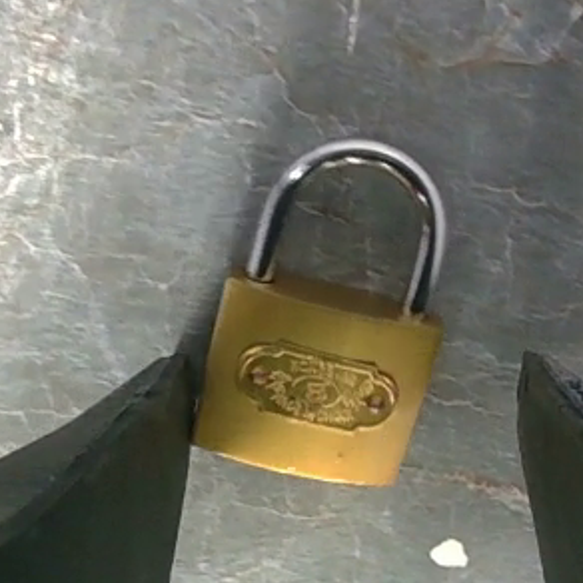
how big is the brass padlock lengthwise
Use centimetres. Return JSON.
=> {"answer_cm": 5.7}
Does the brass padlock fit in 7.7 cm of space side to side? Return JSON.
=> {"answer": true}
Compute the depth of the brass padlock in camera coordinates. Use centimetres. Return JSON.
=> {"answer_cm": 13.9}
